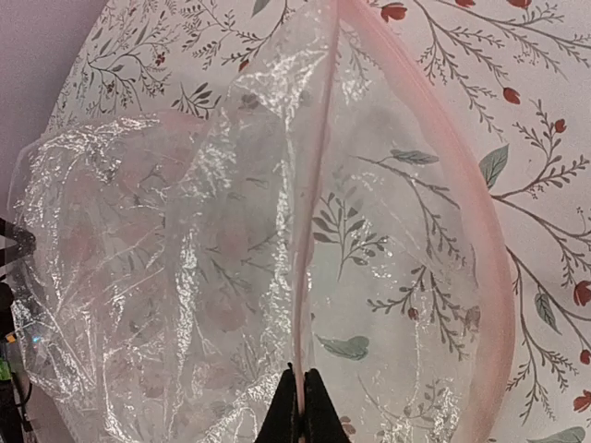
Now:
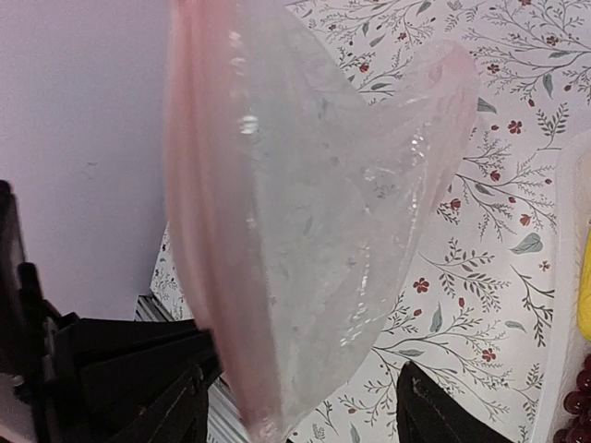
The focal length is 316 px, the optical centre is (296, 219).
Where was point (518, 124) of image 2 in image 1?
out of view
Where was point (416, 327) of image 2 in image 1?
out of view
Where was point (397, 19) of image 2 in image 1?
out of view
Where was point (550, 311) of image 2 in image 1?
out of view
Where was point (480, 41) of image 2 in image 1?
out of view
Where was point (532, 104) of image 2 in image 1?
out of view
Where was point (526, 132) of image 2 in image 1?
out of view
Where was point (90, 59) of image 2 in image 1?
out of view
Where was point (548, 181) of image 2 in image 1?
out of view
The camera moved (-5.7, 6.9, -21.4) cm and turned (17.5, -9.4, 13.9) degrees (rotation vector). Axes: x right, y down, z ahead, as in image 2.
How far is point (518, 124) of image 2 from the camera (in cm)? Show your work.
Match in image 1: out of view, so can't triangulate
Depth by eye: about 26.7 cm
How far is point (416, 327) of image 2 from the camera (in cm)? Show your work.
Match in image 1: out of view, so can't triangulate
Depth by eye: about 30.6 cm
